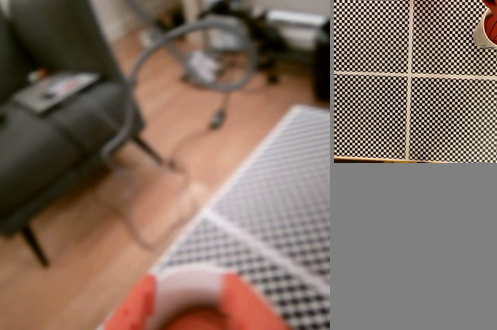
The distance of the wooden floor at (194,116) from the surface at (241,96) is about 24.4 cm.
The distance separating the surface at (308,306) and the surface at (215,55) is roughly 130.9 cm.
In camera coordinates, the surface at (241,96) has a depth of 111.4 cm.
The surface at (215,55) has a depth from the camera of 127.3 cm.
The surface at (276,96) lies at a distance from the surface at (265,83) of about 12.0 cm.
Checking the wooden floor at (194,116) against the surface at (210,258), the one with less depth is the surface at (210,258).
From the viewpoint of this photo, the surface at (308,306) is 17.8 cm away.
